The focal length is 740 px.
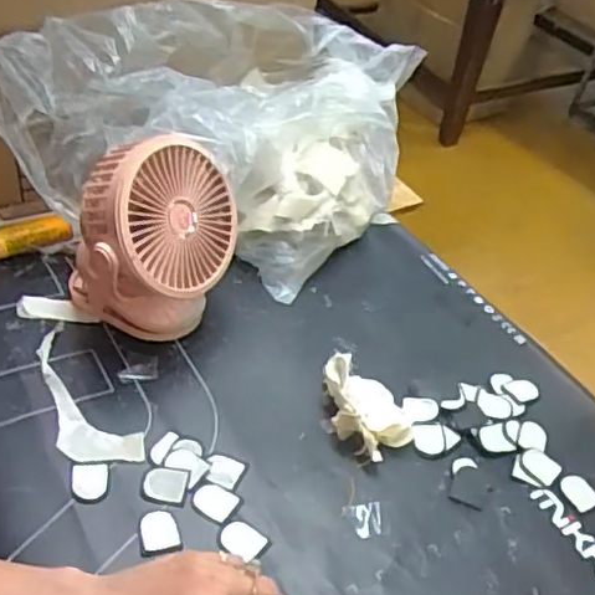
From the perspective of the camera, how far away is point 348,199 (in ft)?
2.49

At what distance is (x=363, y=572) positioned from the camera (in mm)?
508

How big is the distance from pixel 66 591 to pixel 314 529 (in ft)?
0.58

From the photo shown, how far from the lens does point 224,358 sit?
2.140ft

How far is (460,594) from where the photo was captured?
503 millimetres

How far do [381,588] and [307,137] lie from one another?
1.427ft

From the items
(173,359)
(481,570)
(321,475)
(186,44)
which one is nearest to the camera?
(481,570)

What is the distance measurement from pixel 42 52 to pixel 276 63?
236mm

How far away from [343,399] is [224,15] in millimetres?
389

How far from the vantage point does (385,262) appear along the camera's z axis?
0.76 metres

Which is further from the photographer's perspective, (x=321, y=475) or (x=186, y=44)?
(x=186, y=44)

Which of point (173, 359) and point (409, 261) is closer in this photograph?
point (173, 359)

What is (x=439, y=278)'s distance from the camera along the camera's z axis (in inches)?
29.51

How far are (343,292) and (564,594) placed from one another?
339mm

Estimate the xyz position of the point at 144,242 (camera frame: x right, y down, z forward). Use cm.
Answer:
(-11.5, -4.1, 57.2)

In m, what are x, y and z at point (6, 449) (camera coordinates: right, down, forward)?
(-0.213, 0.112, 0.554)

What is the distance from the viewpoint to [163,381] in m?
0.62

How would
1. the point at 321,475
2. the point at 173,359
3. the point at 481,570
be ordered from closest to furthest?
the point at 481,570 → the point at 321,475 → the point at 173,359

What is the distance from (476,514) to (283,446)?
157 millimetres

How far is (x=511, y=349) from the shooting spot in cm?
69.1

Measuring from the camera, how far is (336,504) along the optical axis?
546mm

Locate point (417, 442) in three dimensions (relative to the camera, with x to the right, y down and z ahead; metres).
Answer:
(0.098, 0.118, 0.592)
